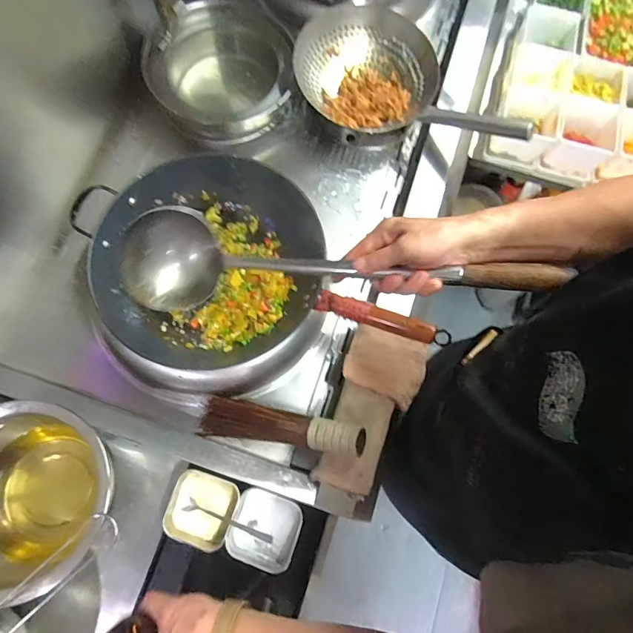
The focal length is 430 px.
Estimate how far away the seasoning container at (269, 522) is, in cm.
70.7
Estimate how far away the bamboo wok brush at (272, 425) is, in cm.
69.5
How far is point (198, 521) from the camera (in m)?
0.681
